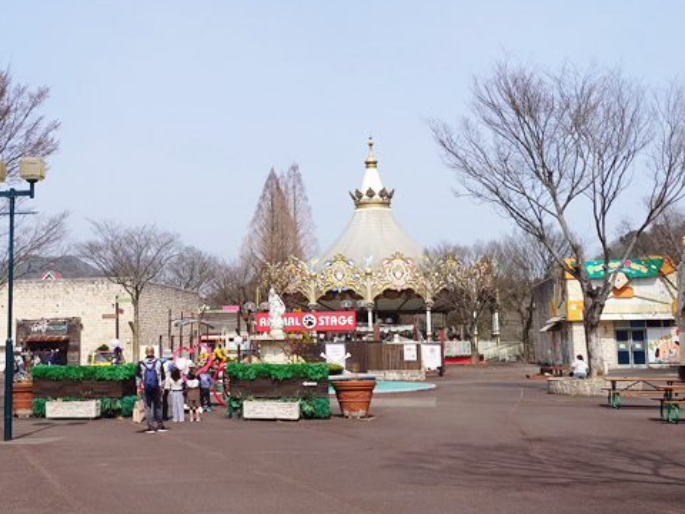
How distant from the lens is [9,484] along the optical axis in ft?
38.2

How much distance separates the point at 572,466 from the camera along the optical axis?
13.6m

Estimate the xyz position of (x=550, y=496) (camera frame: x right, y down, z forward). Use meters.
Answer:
(2.16, 2.52, 10.90)

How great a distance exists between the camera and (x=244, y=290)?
67.5 metres

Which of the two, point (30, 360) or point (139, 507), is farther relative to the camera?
point (30, 360)

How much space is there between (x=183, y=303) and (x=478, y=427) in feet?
164

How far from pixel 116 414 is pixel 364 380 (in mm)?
5988

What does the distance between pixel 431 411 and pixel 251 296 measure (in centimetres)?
4476

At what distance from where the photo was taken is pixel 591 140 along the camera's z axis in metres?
31.2

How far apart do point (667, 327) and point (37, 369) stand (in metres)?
38.2

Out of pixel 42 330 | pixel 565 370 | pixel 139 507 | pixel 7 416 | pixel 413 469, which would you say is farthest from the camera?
pixel 42 330

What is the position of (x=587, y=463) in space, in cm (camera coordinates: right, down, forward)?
(326, 278, 1398)

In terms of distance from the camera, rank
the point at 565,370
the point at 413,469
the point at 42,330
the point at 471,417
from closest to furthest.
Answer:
the point at 413,469
the point at 471,417
the point at 565,370
the point at 42,330

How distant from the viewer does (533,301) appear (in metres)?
70.1

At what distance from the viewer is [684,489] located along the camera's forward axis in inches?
454

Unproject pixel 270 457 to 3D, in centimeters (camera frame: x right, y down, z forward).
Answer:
(-110, 301, 1483)

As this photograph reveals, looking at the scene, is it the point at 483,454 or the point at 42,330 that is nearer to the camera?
the point at 483,454

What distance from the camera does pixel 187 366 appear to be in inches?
952

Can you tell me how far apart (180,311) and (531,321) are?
24.6 m

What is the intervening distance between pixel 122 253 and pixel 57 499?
47926 mm

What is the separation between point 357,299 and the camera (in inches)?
1947

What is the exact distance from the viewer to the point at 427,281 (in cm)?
4474

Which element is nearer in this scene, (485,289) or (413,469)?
(413,469)
